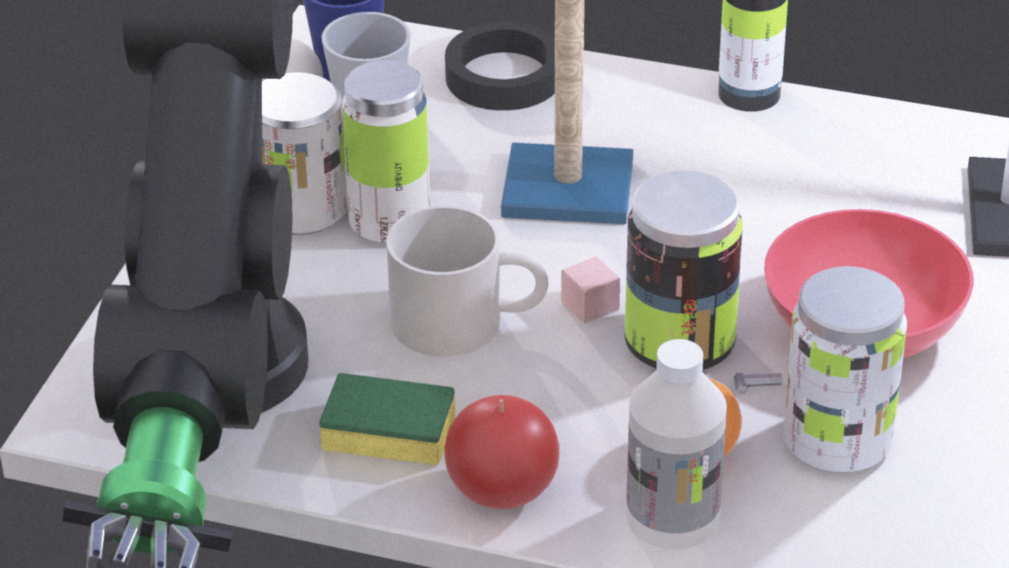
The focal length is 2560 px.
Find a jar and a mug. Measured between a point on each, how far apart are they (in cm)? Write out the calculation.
Jar: pixel (683, 266), depth: about 182.2 cm
Mug: pixel (453, 297), depth: about 187.5 cm
Gap in the image plane: about 16.6 cm
Depth gap = 187.5 - 182.2 = 5.3 cm
Straight-line distance = sqrt(gap in the image plane^2 + depth gap^2) = sqrt(16.6^2 + 5.3^2) = 17.4 cm
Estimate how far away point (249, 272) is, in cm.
178.0
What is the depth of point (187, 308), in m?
1.729
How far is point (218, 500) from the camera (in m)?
1.800
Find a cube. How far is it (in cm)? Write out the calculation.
Location: (590, 290)
Edge pixels: (561, 301), (619, 278)
Span in pixels = sqrt((619 - 561)^2 + (301 - 278)^2) = 62 px
Real span: about 5.0 cm
Distance = focal length * real span / span in pixels = 2560 * 5.0 / 62 = 206.5 cm
